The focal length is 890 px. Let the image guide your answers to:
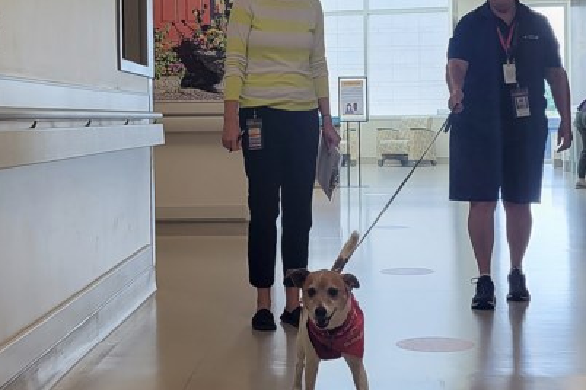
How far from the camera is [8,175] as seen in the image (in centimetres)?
267

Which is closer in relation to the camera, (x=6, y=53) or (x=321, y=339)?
(x=321, y=339)

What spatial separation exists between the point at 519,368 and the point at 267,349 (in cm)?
90

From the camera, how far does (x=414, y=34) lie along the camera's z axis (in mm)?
16156

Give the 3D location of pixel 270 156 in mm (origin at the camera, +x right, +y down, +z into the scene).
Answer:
(-85, -154, 3491)

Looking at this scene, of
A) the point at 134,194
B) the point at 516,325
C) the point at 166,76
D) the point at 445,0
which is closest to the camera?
the point at 516,325

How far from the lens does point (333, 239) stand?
631 centimetres

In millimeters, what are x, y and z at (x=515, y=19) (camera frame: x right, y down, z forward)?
(998, -788, 3887)

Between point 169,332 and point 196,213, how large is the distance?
3.19 meters

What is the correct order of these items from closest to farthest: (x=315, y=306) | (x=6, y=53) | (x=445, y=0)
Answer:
1. (x=315, y=306)
2. (x=6, y=53)
3. (x=445, y=0)

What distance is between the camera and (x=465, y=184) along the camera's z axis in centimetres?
393

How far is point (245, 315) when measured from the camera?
385cm

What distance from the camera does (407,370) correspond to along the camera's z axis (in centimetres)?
291

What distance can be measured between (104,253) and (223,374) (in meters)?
1.05

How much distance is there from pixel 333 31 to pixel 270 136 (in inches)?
521

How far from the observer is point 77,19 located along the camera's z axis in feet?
11.2

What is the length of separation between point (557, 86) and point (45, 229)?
2.25 metres

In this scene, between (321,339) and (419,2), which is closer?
(321,339)

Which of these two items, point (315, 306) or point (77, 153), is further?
point (77, 153)

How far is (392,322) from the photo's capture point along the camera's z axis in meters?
3.61

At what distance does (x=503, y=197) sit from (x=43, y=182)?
202 centimetres

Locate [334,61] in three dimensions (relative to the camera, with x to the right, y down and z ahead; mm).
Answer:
(783, -2486, 16389)

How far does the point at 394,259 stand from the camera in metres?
5.23
